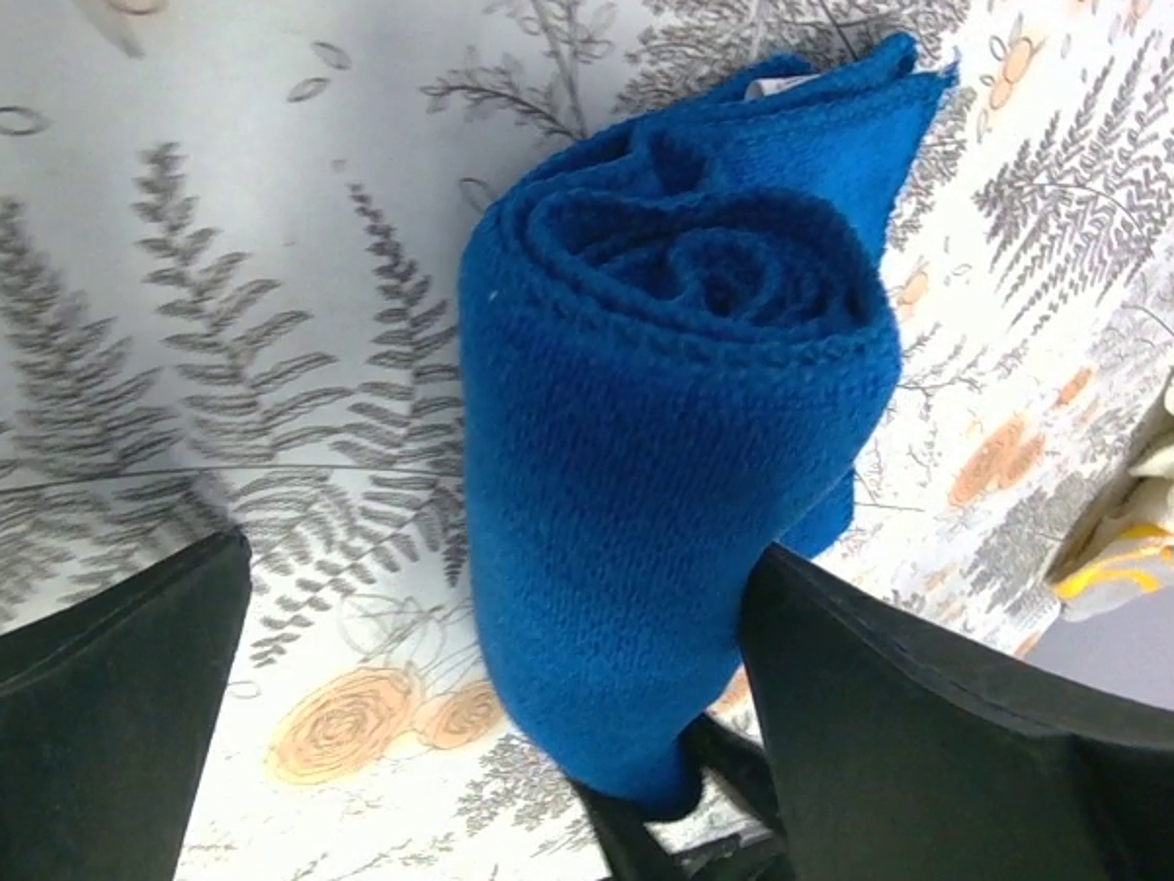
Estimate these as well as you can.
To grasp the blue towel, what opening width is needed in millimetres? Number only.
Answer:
57
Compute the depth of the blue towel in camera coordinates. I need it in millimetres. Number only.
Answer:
107
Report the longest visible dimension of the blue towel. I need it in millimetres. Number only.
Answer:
142
